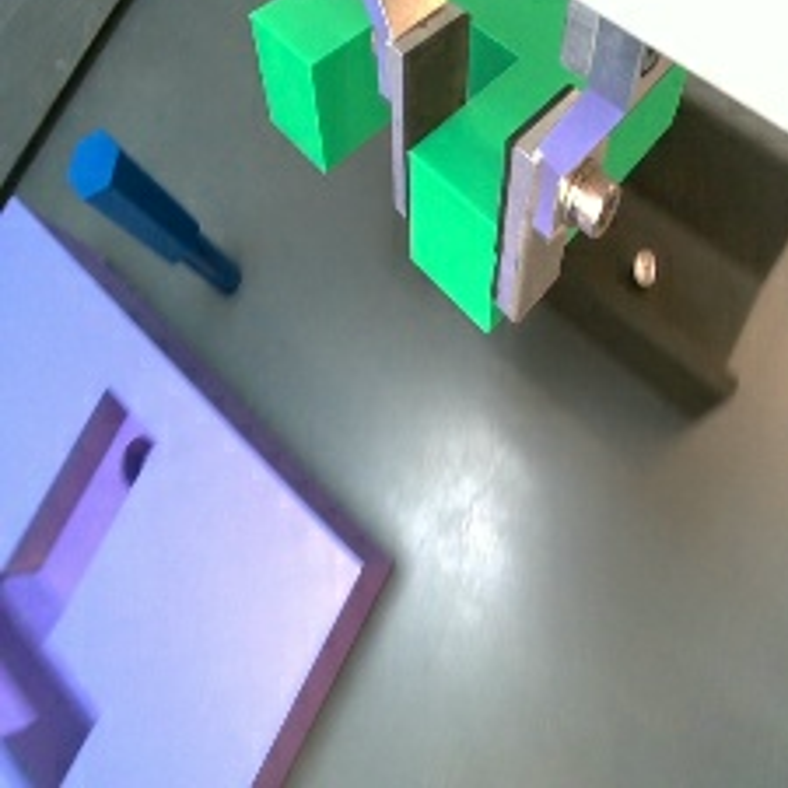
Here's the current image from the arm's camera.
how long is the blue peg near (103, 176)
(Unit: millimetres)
94 mm.
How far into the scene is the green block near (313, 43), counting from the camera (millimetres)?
The camera is 172 mm from the green block near (313, 43).
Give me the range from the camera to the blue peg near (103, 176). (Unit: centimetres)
I'd say 20.9 cm.
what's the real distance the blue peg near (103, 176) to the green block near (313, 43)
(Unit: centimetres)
Roughly 9.9 cm in a straight line.
